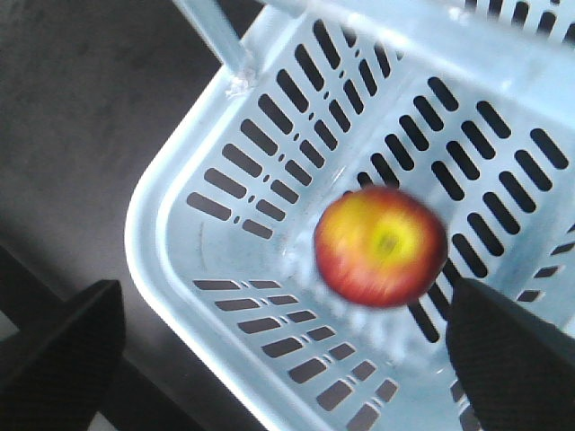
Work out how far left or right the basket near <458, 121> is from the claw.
Maybe 12.7cm right.
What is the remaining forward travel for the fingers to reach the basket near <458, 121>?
Something like 22.2cm.
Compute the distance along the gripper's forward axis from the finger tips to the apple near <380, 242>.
Roughly 13.0cm.
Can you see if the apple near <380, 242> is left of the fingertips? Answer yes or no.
No.
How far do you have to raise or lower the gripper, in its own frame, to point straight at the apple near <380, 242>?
It's 4.3cm down in the gripper's frame.
